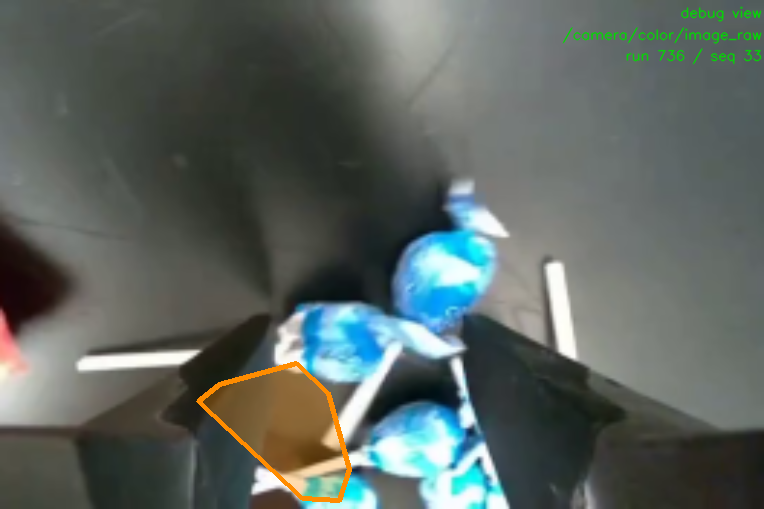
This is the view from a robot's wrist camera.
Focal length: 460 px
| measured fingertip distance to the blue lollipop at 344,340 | 9 mm |
